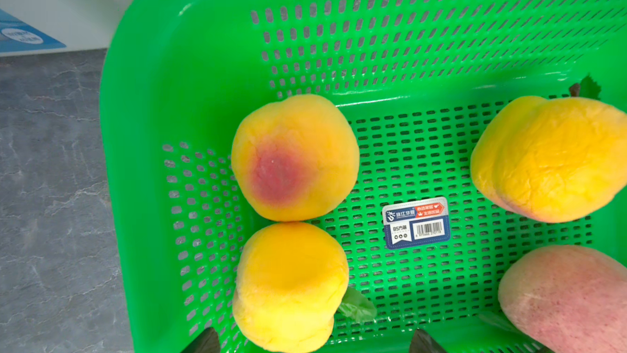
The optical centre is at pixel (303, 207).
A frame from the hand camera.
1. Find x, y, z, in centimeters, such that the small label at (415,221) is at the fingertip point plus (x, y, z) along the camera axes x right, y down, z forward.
(8.9, -4.0, 10.1)
